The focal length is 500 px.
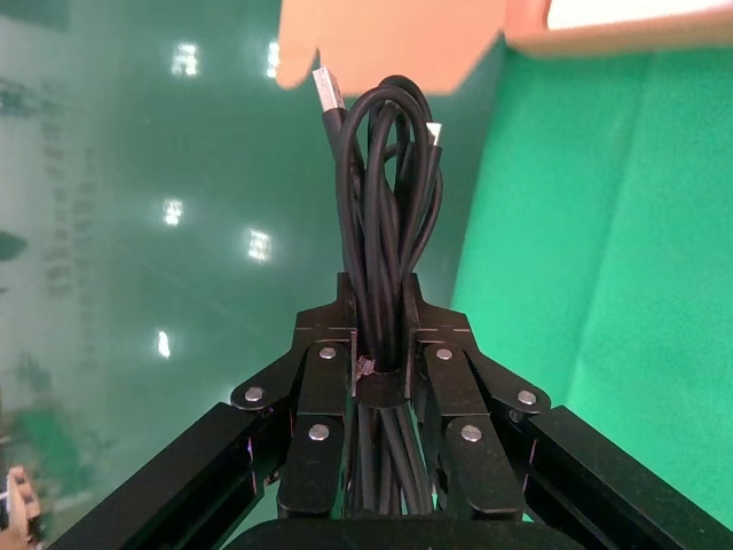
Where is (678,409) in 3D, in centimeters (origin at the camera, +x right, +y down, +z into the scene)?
(20.9, 9.1, 33.8)

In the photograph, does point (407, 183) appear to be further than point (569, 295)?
No

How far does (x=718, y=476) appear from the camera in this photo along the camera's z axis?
328 mm

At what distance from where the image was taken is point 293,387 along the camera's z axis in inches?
4.44

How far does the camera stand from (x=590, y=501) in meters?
0.089

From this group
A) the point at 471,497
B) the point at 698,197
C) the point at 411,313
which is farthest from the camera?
the point at 698,197

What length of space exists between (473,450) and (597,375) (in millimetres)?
322

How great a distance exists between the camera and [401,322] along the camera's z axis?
0.491 feet

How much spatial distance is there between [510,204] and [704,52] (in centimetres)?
15.2

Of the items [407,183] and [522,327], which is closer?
[407,183]

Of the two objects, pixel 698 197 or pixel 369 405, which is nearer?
pixel 369 405

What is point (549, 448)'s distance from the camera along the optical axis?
97mm

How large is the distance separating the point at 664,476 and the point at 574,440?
0.322m

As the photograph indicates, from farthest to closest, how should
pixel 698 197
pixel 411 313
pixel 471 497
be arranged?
pixel 698 197, pixel 411 313, pixel 471 497

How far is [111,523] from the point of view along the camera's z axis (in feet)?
0.247

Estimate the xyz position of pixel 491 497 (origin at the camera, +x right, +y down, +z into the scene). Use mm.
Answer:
(20, 36, 80)

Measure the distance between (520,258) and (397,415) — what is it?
11.16 inches

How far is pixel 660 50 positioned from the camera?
0.326 metres

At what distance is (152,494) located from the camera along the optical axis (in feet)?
0.266

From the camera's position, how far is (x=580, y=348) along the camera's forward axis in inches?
14.86

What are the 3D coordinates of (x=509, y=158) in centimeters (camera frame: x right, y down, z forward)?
(11.2, -9.2, 39.8)

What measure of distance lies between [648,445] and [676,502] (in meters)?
0.320

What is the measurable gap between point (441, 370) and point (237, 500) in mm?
52
